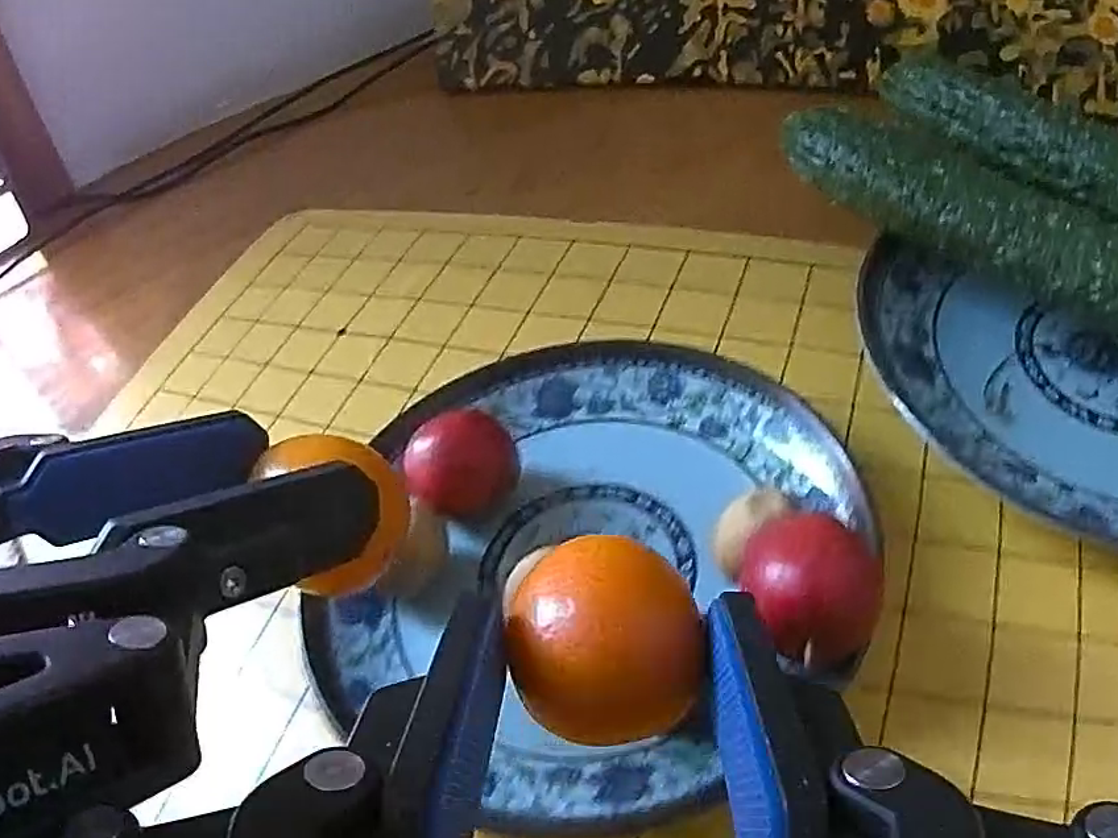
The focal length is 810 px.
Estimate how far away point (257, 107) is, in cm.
50.5
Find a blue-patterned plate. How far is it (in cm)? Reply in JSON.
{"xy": [641, 442], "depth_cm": 23.3}
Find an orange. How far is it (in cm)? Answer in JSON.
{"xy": [604, 626], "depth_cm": 11.3}
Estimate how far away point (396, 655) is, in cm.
19.3
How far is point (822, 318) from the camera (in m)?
0.27
